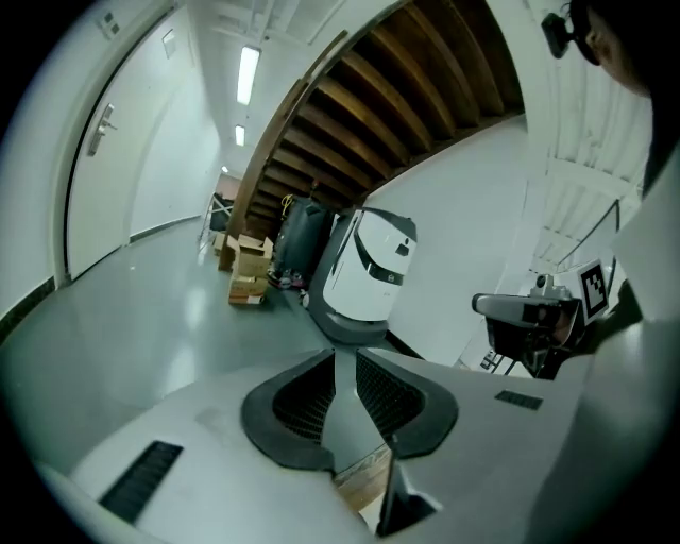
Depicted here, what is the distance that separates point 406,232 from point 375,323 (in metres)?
0.774

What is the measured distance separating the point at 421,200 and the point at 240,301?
1.903 meters

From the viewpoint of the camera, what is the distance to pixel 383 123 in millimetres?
1141

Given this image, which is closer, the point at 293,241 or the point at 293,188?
the point at 293,241

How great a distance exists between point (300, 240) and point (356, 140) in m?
1.182

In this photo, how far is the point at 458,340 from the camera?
100.5cm

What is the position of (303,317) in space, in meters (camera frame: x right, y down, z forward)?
(-0.350, 0.419, 1.374)

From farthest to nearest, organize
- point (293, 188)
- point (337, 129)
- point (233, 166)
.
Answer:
point (233, 166), point (293, 188), point (337, 129)

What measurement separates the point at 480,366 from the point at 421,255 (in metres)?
1.539

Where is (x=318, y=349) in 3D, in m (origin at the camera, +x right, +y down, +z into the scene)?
(-0.171, 0.553, 1.049)

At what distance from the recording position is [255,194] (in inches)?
75.42

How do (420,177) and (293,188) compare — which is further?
(293,188)

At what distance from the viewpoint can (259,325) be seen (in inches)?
40.80

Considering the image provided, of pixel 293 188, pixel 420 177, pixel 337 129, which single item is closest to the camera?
pixel 337 129

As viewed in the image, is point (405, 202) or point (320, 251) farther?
point (320, 251)

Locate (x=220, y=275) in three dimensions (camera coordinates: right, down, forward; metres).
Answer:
(-1.246, 0.056, 1.405)

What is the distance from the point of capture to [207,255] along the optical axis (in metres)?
1.702

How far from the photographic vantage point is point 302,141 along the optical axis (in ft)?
4.180

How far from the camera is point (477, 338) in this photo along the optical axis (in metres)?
1.260

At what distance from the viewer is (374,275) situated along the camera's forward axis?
43.29 inches

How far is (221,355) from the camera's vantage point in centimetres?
66.8

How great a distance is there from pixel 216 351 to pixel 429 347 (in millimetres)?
1488

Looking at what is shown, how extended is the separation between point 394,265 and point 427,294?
427 mm
